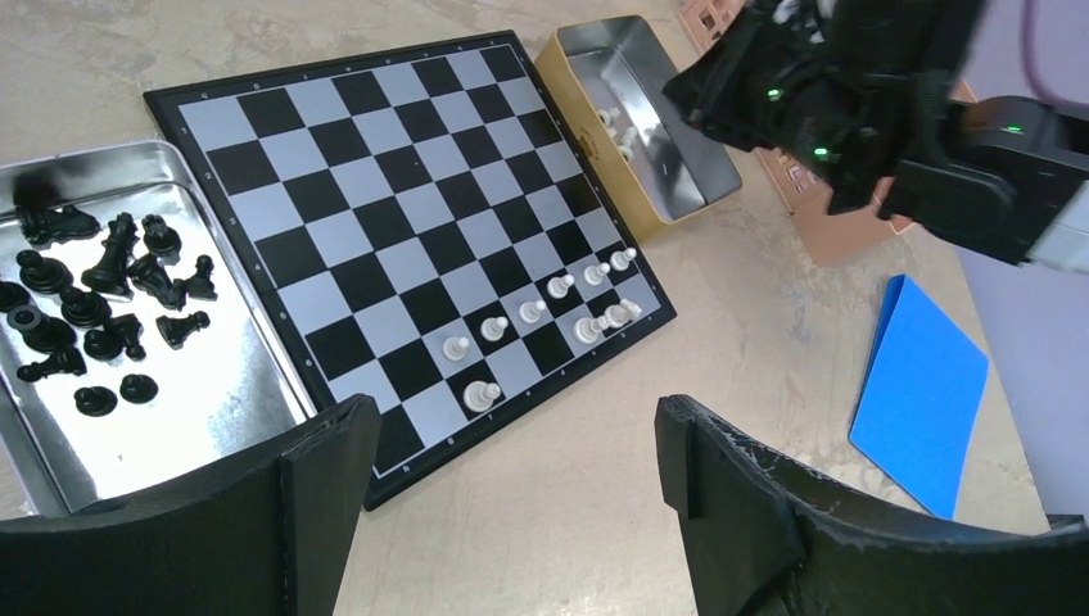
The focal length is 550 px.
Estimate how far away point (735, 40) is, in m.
0.368
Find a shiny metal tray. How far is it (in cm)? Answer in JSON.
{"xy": [229, 401], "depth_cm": 31.1}
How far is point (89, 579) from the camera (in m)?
0.054
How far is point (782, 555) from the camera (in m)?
0.076
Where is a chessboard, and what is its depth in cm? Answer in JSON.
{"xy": [451, 275], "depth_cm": 37.9}
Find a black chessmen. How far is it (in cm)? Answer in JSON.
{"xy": [103, 279], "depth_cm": 28.8}
